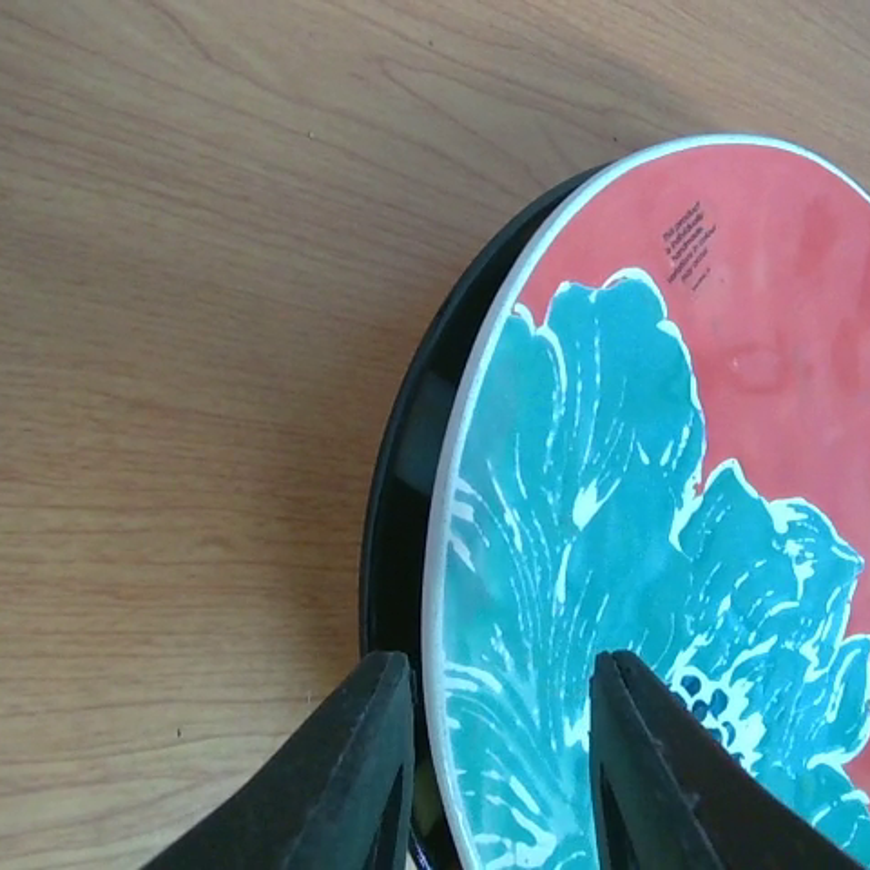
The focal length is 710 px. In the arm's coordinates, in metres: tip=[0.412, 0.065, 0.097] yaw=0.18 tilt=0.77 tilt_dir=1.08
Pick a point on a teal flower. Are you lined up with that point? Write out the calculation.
Teal flower: at (593, 544)
Spot straight below the gripper: (437, 674)
Gap right in the picture ≈ 0.043 m
Gap up in the picture ≈ 0.020 m
Picture right, in the arm's axes = (cos(yaw), sin(yaw)) = (cos(0.18), sin(0.18)) = (0.984, 0.179)
Picture up, in the arm's axes = (-sin(yaw), cos(yaw)) = (-0.179, 0.984)
Move = gap right · picture right + gap up · picture up = 0.043 · (0.984, 0.179) + 0.020 · (-0.179, 0.984) = (0.039, 0.027) m
New position = tip + move = (0.412, 0.065) + (0.039, 0.027) = (0.451, 0.092) m
Length of the move = √(0.039² + 0.027²) = 0.047 m
Lined up (within 0.02 m)? 0.047 ≥ 0.02, so no
